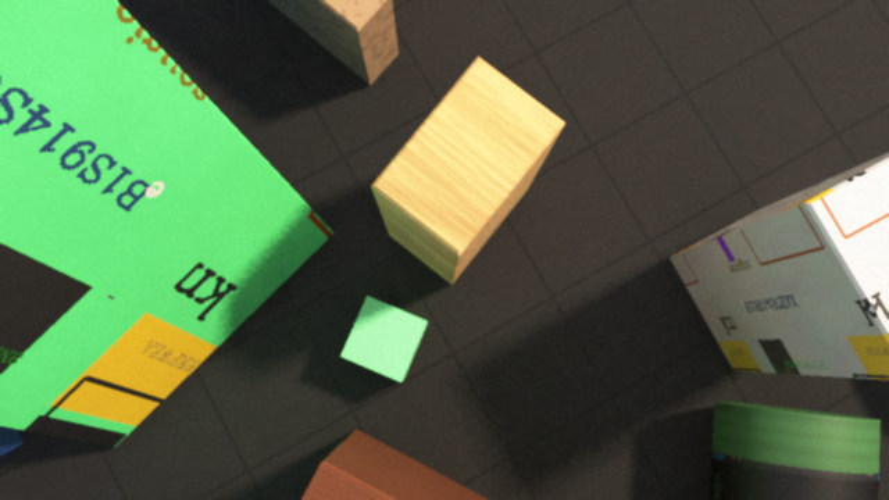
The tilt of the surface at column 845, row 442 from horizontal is 10°.
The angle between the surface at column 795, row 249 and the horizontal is 90°.
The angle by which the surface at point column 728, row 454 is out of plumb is 16°.
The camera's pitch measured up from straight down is 8°.
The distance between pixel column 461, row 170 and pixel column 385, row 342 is 0.08 m.
